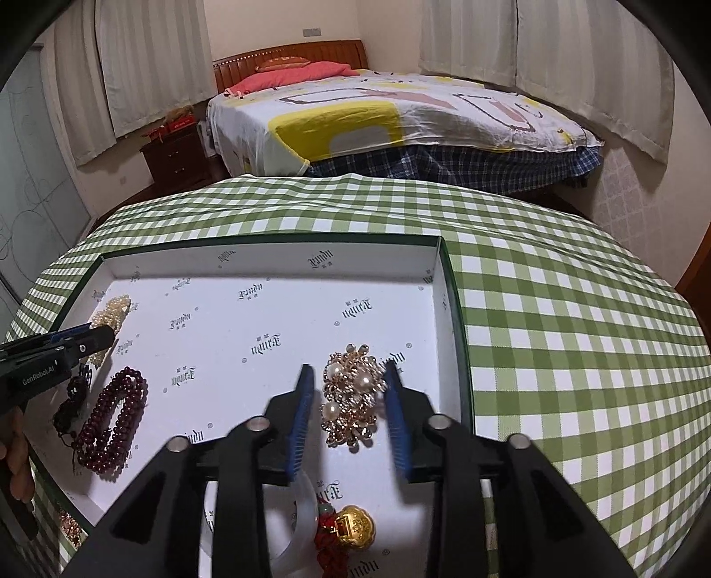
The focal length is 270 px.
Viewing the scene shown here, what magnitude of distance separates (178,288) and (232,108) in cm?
68.8

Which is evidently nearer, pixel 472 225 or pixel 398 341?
pixel 398 341

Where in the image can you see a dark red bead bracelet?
(111, 423)

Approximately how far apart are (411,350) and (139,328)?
0.204 m

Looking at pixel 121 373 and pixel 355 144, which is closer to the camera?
pixel 121 373

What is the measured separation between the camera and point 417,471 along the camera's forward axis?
62 mm

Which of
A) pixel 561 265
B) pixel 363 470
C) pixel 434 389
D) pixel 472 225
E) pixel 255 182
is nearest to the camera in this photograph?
pixel 363 470

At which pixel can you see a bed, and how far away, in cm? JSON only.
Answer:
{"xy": [400, 116], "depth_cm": 36.9}

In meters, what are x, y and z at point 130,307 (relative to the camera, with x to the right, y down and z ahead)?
(-0.194, 0.002, 0.190)

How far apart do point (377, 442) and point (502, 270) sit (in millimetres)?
149

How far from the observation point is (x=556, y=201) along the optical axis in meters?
1.068

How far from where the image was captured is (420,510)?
0.092 metres

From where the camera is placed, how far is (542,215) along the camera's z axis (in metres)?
0.266

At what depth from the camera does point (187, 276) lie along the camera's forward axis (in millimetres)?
204

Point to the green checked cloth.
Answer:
(578, 356)

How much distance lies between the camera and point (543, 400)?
0.117 m

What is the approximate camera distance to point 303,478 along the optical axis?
3.71 inches

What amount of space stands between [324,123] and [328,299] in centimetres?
31.7

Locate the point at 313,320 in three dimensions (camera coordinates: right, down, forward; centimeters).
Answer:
(-1.9, 0.9, 16.5)

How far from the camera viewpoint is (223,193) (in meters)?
0.321
